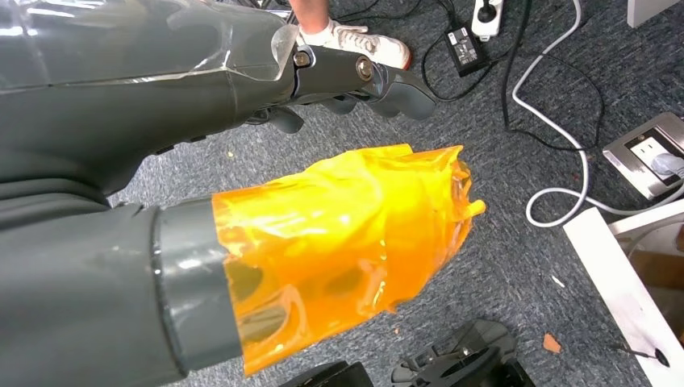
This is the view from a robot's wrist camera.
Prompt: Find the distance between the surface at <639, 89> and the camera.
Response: 60.8cm.

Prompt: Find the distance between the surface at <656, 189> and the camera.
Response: 56.1cm.

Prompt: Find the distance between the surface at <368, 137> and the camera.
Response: 81.7cm.

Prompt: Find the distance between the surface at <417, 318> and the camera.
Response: 68.3cm.

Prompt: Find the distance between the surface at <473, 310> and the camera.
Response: 64.4cm.

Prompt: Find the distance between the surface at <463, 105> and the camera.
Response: 73.9cm.

